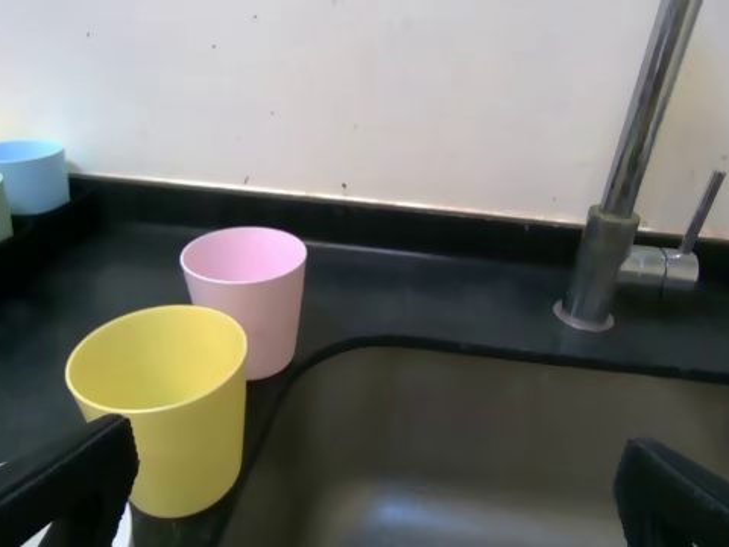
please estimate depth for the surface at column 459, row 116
46.8 centimeters
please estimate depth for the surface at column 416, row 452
40.6 centimeters
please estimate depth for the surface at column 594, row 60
42.9 centimeters
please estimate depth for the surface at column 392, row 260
49.6 centimeters
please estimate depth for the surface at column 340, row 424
38.5 centimeters
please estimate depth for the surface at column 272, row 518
31.2 centimeters
